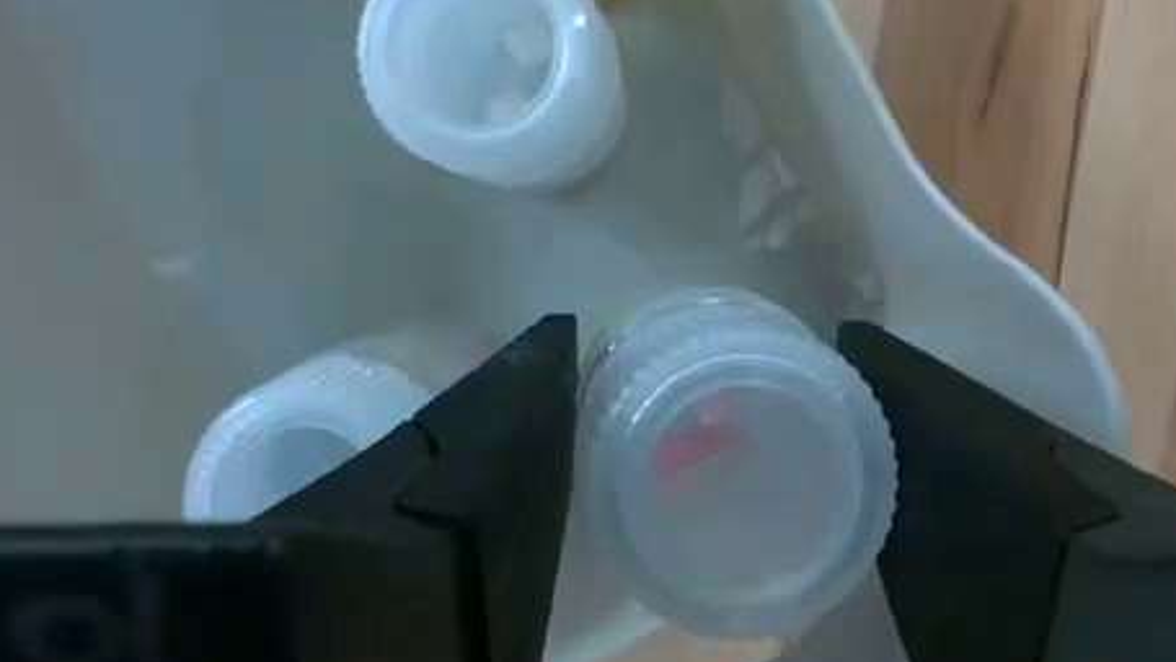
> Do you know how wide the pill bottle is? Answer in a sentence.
Width-wise, the pill bottle comes in at 3.1 centimetres.
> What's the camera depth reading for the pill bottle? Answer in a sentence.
In camera coordinates, the pill bottle has a depth of 8.5 centimetres.
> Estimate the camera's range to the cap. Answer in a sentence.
The cap is at a depth of 8.5 centimetres.
